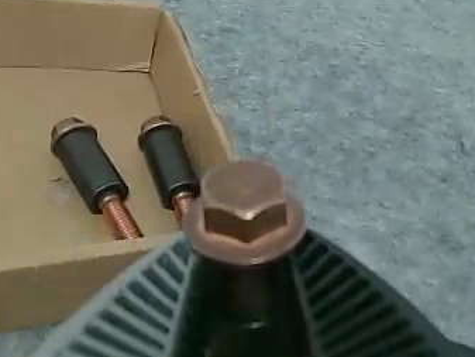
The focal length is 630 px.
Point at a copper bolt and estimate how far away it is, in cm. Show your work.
Position in the image: (241, 212)
Endpoints: (194, 250), (285, 185)
Size in pixels = √((285 - 194)² + (250 - 185)²) = 112 px
Actual size ≈ 1.9 cm
Distance = focal length × actual size / size in pixels = 630 × 1.9 / 112 = 10.7 cm
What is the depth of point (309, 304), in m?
0.102
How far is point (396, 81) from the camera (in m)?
0.439
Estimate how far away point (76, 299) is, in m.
0.238
